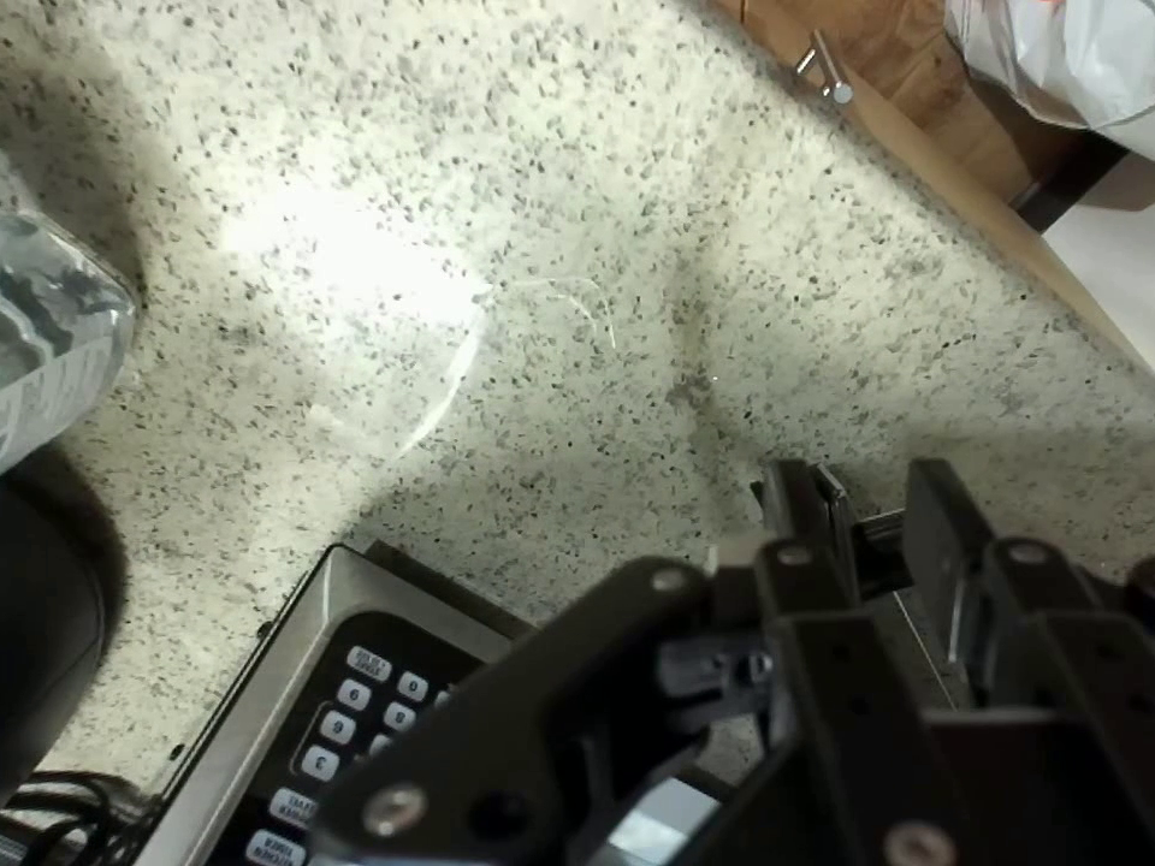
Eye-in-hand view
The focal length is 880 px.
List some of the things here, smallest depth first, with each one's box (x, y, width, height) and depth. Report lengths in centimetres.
- black cable: [5, 790, 101, 33]; 50.1 cm
- black cable: [28, 771, 114, 29]; 50.6 cm

